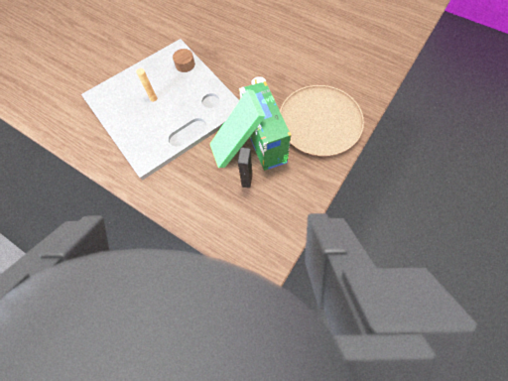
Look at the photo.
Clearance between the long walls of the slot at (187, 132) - 3 cm
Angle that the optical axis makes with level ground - 67°
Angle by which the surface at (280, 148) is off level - 90°
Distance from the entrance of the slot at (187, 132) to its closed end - 1 cm
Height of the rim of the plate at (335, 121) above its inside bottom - 1 cm
